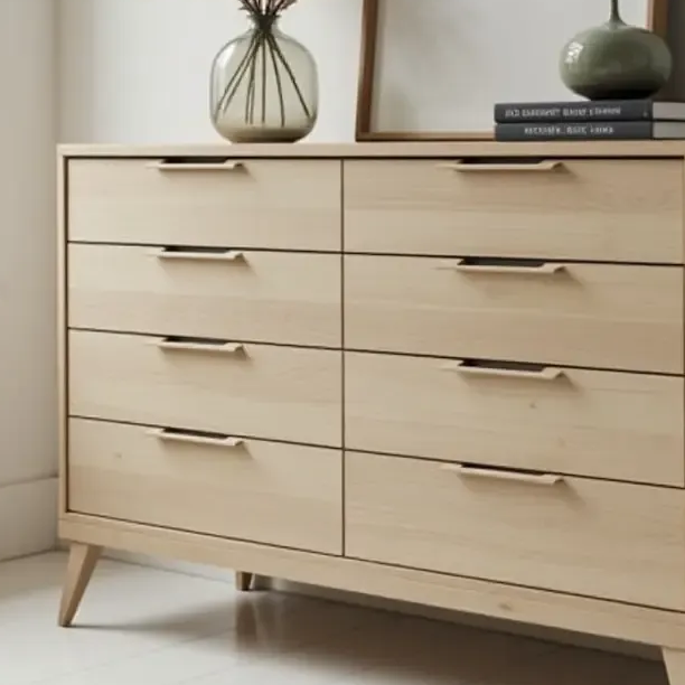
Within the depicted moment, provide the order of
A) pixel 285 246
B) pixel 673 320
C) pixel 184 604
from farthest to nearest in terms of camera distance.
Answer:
1. pixel 184 604
2. pixel 285 246
3. pixel 673 320

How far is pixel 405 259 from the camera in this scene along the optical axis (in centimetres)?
264

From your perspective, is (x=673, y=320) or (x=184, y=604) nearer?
(x=673, y=320)

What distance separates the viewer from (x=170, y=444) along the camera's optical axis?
2.98m

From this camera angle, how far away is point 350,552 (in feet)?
9.01

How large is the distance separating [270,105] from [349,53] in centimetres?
28

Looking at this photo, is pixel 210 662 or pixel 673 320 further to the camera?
pixel 210 662

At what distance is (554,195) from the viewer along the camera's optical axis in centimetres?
246

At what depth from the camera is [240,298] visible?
2862 millimetres

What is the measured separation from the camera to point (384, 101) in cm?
315

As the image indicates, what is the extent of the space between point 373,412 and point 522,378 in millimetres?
286

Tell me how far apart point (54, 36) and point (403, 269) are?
144cm

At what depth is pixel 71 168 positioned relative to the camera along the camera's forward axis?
10.2 feet

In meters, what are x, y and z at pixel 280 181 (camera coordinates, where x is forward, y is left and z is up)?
(2.79, 0.10, 0.26)

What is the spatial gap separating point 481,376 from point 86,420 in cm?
87

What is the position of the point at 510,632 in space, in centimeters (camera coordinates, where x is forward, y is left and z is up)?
(310, -30, -51)

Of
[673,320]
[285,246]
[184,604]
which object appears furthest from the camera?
[184,604]

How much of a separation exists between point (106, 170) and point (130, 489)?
56 centimetres

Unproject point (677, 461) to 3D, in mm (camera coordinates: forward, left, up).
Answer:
(2368, -456, -162)

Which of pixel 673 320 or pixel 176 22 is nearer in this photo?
pixel 673 320

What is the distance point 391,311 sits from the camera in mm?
2661

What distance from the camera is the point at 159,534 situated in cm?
301

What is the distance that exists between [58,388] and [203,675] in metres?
0.74
